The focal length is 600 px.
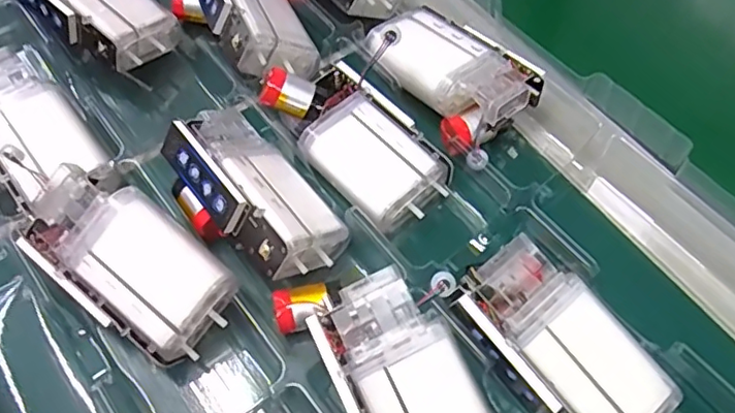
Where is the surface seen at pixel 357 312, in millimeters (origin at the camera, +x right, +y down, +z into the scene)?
(-3, 37, 211)

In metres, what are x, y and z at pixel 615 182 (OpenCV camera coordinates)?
(0.113, -0.011, 0.273)

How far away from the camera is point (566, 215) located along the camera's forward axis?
0.26 meters

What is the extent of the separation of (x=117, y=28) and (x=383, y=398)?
0.659 ft

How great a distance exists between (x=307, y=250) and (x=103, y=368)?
0.09 m

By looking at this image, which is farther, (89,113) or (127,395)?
(89,113)

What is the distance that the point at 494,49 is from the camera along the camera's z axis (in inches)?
10.90

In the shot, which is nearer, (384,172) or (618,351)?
(618,351)

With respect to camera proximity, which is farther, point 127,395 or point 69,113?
point 69,113

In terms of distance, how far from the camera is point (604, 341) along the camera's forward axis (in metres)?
0.21

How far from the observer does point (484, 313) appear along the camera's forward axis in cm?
21.0

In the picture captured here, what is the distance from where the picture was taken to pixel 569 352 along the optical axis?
210mm

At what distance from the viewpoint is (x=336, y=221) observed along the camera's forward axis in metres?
0.24

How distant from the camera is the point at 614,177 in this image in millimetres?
273

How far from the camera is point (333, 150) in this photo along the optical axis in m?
0.26

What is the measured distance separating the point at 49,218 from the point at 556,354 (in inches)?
7.61

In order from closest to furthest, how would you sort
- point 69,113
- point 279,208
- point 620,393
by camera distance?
point 620,393 → point 279,208 → point 69,113

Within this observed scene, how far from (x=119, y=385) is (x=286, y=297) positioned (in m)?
0.07

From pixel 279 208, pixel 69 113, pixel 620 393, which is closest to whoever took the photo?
pixel 620 393

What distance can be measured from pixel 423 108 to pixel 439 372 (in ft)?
0.42

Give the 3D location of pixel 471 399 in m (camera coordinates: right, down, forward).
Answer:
(0.034, 0.064, 0.200)

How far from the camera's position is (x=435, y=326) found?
206 mm
